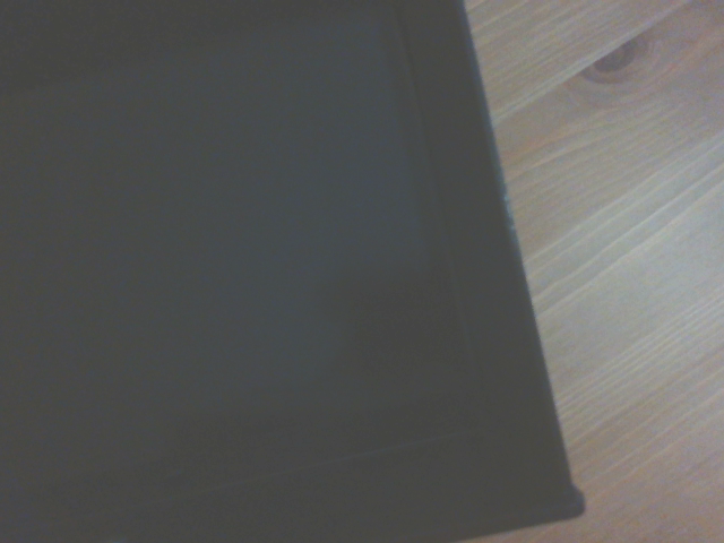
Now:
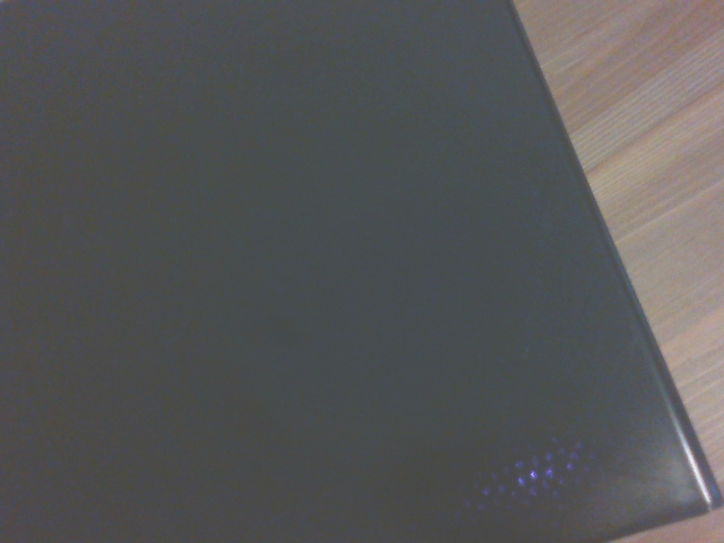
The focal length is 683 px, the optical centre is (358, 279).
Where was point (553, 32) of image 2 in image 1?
out of view
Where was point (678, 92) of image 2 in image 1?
out of view
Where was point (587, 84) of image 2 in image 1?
out of view
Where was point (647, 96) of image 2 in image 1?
out of view
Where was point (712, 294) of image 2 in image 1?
out of view
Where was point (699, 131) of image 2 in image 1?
out of view
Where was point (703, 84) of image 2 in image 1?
out of view
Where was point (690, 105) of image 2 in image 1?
out of view
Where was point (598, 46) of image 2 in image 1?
out of view
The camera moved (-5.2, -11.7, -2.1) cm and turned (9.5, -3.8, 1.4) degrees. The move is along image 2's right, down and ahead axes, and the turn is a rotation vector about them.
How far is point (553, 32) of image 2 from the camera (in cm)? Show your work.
Same point in image 1: out of view, so can't triangulate
Estimated depth ≈ 33.5 cm
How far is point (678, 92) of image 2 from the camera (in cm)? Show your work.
Same point in image 1: out of view, so can't triangulate
Estimated depth ≈ 32.3 cm
